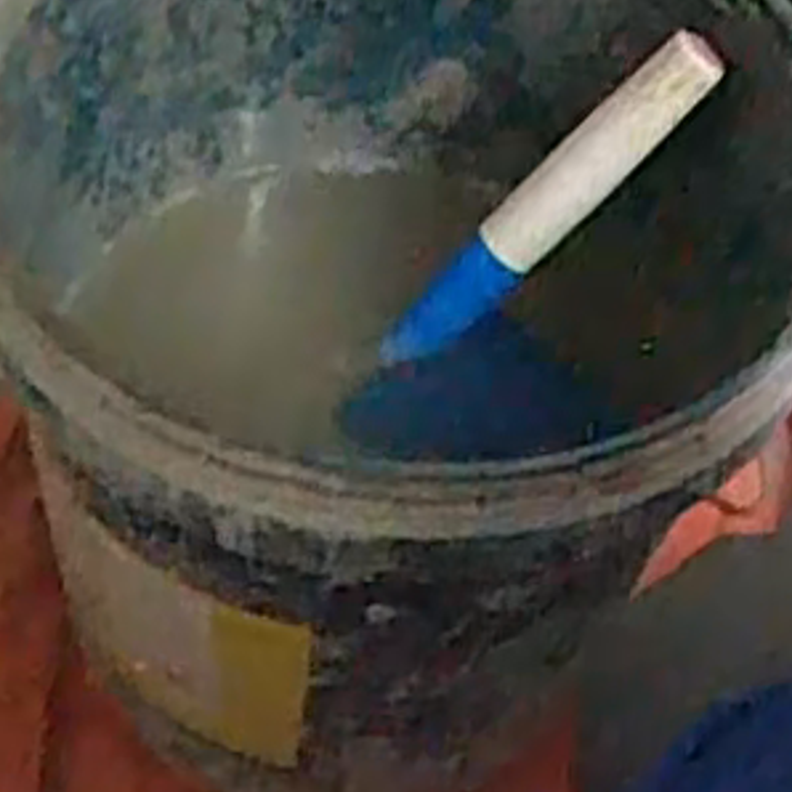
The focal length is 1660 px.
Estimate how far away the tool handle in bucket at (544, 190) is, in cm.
68.1
